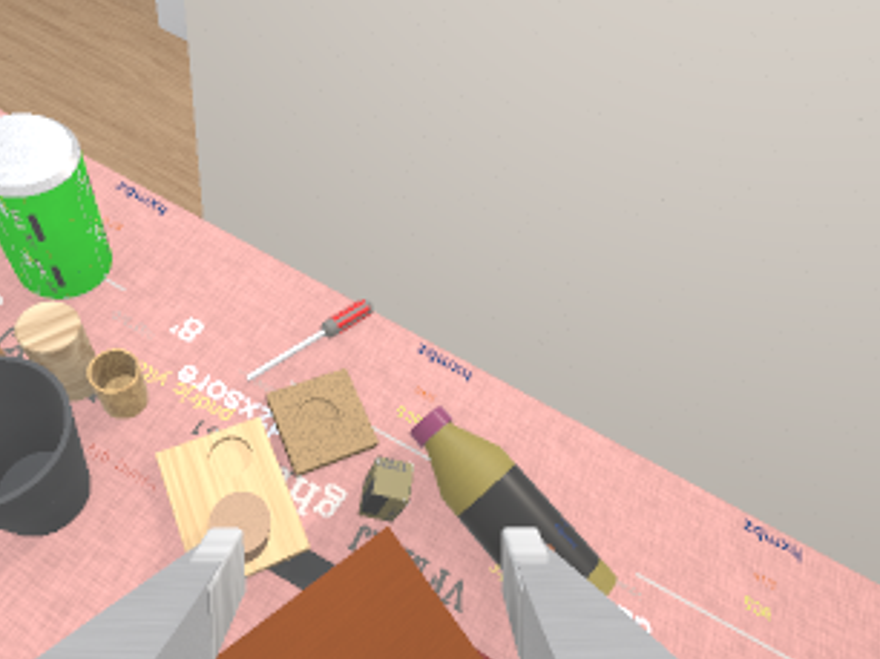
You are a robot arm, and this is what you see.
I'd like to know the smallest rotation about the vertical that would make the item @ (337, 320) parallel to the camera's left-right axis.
42°

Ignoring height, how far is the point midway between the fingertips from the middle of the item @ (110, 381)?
0.196 m

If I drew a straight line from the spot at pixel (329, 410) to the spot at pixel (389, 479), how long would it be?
0.086 m

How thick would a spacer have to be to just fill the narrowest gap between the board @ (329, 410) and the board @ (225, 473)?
0.009 m

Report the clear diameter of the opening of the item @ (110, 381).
0.027 m

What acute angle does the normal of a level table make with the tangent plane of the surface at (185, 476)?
90°

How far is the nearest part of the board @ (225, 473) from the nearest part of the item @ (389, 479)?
0.038 m

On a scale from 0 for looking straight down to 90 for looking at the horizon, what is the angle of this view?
33°

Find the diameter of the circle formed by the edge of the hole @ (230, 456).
0.028 m

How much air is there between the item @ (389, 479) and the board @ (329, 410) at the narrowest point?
0.019 m

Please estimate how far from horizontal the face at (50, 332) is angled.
1°

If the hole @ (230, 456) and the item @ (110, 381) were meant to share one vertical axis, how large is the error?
0.086 m

